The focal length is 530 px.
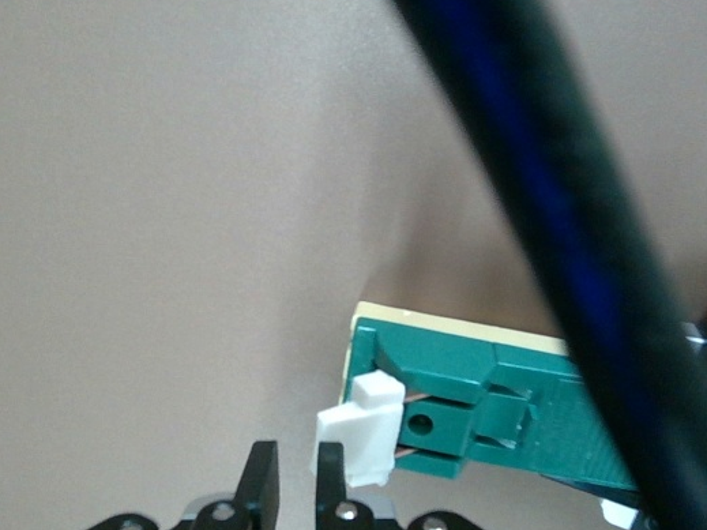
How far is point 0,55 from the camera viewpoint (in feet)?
0.669

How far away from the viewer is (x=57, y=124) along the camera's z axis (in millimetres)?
208

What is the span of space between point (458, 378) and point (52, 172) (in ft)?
0.595

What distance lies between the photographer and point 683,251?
7.54 inches

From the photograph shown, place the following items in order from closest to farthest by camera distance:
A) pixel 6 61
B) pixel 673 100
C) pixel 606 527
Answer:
1. pixel 673 100
2. pixel 6 61
3. pixel 606 527

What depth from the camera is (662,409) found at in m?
0.159

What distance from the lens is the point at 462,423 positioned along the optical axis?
171mm

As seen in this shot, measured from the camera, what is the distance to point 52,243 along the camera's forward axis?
0.223 m

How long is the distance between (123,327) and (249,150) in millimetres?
100

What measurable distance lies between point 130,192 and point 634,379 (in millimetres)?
195

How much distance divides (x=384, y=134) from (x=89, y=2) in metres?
0.121

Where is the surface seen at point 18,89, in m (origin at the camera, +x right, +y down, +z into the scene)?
(-0.135, -0.071, 0.207)

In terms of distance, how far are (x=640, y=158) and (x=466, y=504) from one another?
0.520ft

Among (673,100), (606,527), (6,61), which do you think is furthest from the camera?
(606,527)

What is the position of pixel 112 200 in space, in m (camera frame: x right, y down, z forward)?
(-0.100, -0.027, 0.214)

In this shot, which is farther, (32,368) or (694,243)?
(32,368)

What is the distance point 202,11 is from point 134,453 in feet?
0.658

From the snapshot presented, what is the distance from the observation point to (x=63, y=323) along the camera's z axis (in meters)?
0.234

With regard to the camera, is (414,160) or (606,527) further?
(606,527)

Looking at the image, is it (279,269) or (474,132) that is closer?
(474,132)

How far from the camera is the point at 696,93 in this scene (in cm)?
17.8

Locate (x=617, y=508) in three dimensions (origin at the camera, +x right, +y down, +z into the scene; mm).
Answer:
(98, 90, 194)

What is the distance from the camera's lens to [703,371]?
167 millimetres
